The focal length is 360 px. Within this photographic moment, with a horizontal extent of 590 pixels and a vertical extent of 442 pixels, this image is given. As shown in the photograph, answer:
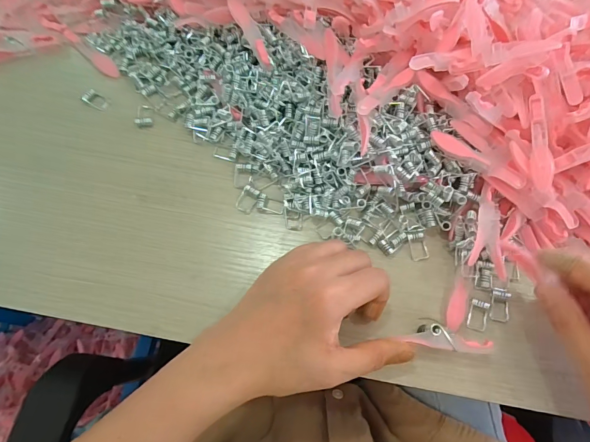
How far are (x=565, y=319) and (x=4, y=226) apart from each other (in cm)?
42.0

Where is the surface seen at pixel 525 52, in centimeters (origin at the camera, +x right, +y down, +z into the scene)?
(17.4, -12.7, 25.7)

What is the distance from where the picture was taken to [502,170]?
0.263 meters

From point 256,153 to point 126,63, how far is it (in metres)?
0.167

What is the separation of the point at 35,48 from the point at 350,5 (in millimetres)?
305

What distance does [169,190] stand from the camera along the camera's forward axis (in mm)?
319

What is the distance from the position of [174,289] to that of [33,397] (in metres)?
0.202

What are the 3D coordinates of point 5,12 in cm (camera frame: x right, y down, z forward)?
(-29.3, -21.3, 40.4)

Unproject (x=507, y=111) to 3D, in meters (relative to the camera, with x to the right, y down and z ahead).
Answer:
(0.167, -0.086, 0.269)

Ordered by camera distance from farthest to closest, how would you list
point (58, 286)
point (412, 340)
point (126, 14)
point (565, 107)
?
point (126, 14)
point (58, 286)
point (565, 107)
point (412, 340)

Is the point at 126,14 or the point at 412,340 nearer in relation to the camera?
the point at 412,340

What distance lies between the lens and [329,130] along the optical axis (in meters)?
0.307

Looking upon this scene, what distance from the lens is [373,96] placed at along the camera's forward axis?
0.282 m

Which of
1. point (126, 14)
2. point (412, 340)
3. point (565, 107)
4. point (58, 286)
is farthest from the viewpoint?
point (126, 14)

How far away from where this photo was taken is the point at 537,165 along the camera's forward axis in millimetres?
252

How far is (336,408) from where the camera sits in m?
0.335

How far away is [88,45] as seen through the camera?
1.248ft

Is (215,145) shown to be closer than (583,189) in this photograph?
No

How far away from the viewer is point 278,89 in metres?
0.327

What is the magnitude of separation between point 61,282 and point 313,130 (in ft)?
0.759

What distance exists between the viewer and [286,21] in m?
0.333

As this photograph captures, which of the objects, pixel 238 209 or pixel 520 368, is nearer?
pixel 520 368

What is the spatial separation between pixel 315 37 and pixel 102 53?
8.37 inches
